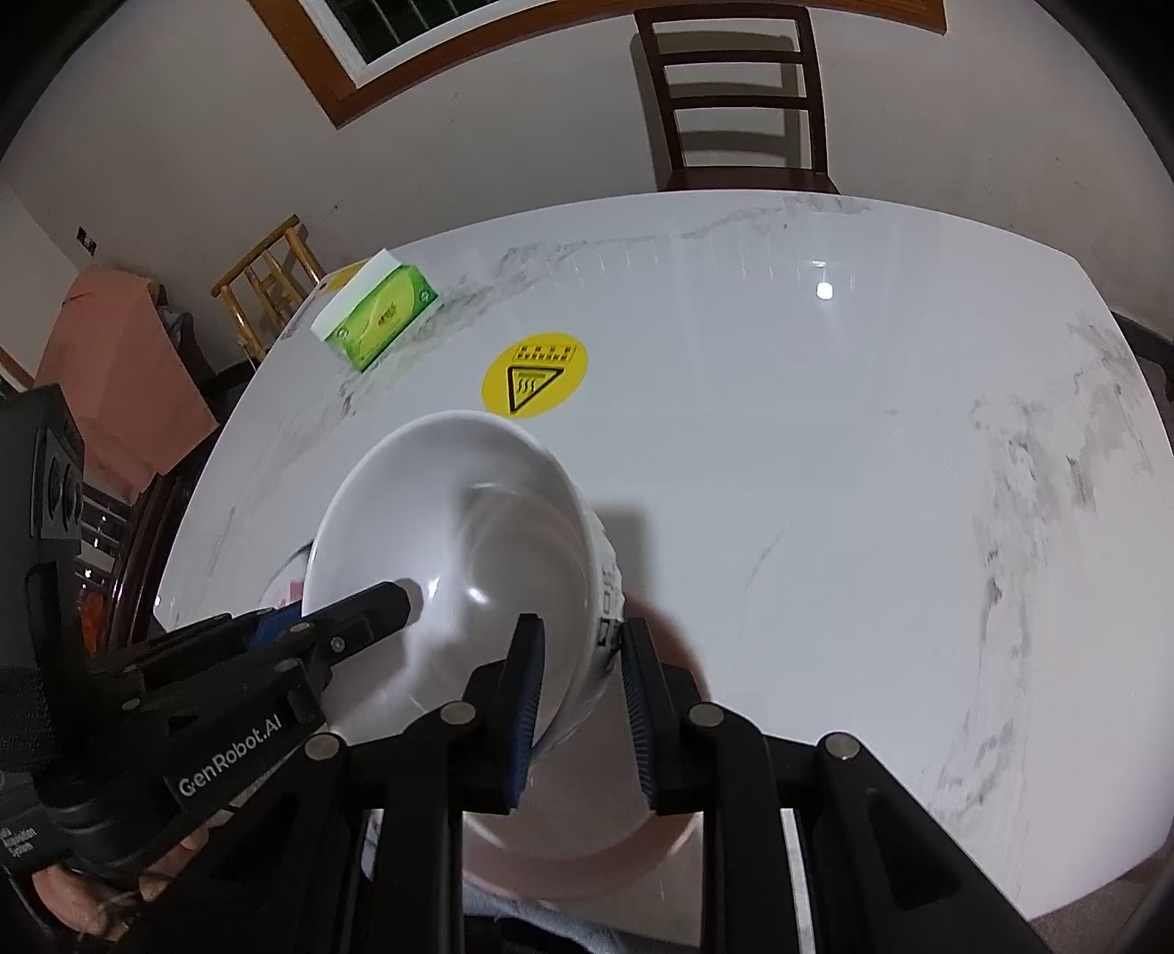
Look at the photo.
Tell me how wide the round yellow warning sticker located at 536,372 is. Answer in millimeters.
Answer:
99 millimeters
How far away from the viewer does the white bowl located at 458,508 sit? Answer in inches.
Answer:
6.6 inches
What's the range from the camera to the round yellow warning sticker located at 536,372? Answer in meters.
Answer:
0.375 meters
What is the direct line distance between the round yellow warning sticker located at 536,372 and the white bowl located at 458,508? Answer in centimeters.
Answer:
23.8 centimeters
